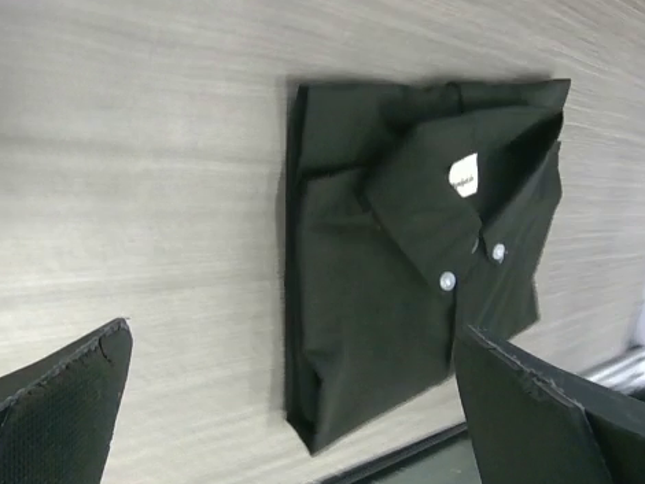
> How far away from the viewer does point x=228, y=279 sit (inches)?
11.3
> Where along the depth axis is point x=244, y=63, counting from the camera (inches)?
10.2
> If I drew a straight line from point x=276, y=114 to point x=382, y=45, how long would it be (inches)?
3.2
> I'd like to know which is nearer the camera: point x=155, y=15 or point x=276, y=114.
point x=155, y=15
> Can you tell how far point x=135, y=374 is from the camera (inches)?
10.4
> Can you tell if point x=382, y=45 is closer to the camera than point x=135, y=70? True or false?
False
